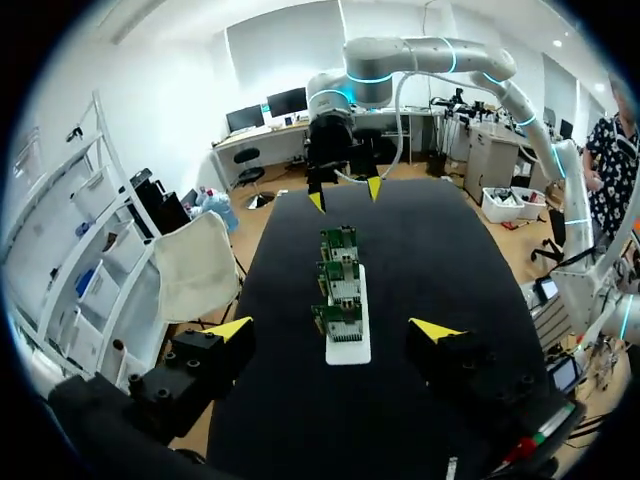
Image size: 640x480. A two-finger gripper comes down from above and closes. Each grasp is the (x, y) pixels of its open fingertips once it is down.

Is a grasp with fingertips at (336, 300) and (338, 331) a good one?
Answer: Yes

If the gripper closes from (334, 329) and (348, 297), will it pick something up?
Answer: Yes

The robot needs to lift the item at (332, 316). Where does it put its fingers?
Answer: [[310, 314], [366, 309]]

